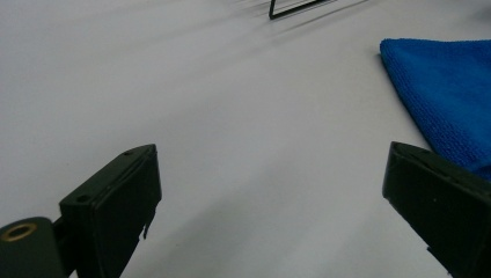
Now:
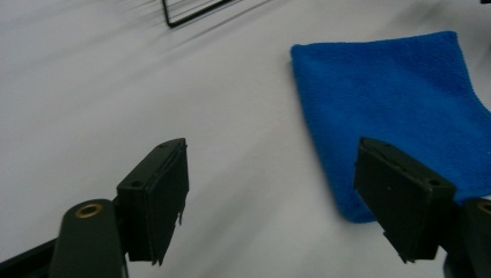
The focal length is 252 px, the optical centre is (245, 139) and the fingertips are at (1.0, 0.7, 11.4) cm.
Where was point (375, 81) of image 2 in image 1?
[461, 74]
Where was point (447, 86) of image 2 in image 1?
out of view
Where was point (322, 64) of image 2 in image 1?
[412, 55]
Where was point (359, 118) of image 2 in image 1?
[454, 99]
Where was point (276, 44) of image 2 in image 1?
[363, 39]
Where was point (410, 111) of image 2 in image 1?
out of view
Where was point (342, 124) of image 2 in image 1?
[440, 102]
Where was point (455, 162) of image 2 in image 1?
out of view
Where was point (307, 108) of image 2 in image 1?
[405, 88]
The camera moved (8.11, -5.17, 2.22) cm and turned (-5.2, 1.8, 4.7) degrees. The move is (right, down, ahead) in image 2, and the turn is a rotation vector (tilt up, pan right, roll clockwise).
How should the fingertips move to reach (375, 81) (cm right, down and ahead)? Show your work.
Match in image 1: (461, 74)
Lens distortion: small
Without the rotation = (461, 74) rotated by (5.2, -1.8, -4.7) degrees = (447, 34)
Shift in x = 447 - 375 = 72 px
Pixels from centre = 447 - 245 = 202 px
Depth = (focal length · move right - pixels from centre · move ahead) / shift = (252 · 8.11 - 202 · 2.22) / 72 = (2043.72 - 448.44) / 72 = 1595.28 / 72 = 22.2 cm
Right of the camera = (x - centre x) · depth / focal length = (375 - 245) · 22.2 / 252 = 11.5 cm
Down from the camera = (y - centre y) · depth / focal length = (81 - 139) · 22.2 / 252 = -5.1 cm
Offset = (right, down, depth) - fingertips = (11.5, -5.1, 22.2) - (1.0, 0.7, 11.4) = (10.5, -5.8, 10.8) cm
Between the fingers? no
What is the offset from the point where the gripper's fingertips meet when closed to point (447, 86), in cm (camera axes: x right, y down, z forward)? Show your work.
Match in image 1: out of view, so can't triangulate
Depth ≈ 21.8 cm
Right of the camera = (x - centre x) · depth / focal length = (447 - 245) · 21.8 / 252 = 17.5 cm
Down from the camera = (y - centre y) · depth / focal length = (86 - 139) · 21.8 / 252 = -4.6 cm
Offset = (right, down, depth) - fingertips = (17.5, -4.6, 21.8) - (1.0, 0.7, 11.4) = (16.5, -5.3, 10.4) cm
Between the fingers? no
